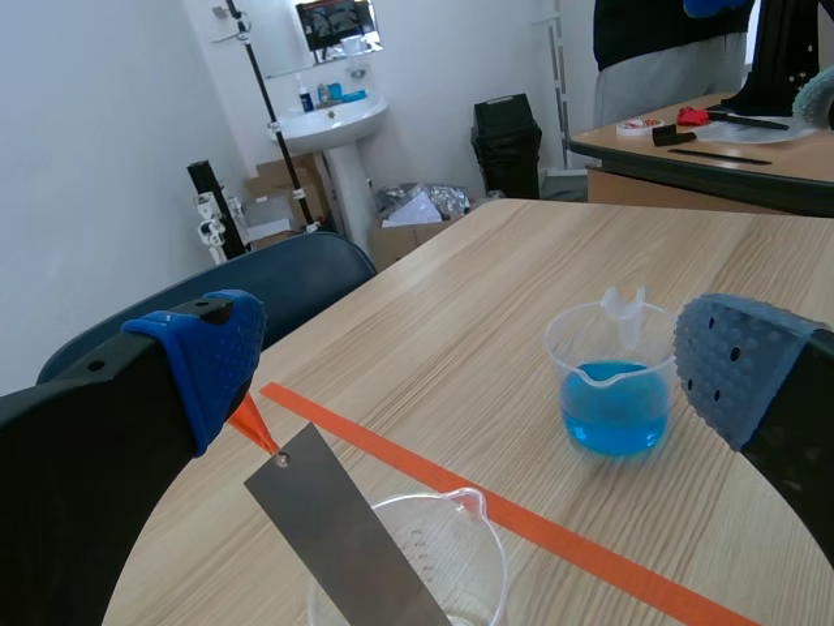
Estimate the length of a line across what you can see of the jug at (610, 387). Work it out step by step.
Actual size ~ 12.6 cm
Edge pixels: (610, 288), (610, 454)
Size in the image = 454 - 288 = 166 px
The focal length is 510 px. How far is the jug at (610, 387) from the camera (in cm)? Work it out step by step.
Distance from the camera = focal length * actual size / size in the image = 510 * 12.6 / 166 = 38.7 cm
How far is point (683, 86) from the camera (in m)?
1.32
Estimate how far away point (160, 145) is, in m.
1.74
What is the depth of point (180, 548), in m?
0.38
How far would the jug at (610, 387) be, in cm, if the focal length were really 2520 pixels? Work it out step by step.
Distance from the camera = focal length * actual size / size in the image = 2520 * 12.6 / 166 = 191.3 cm
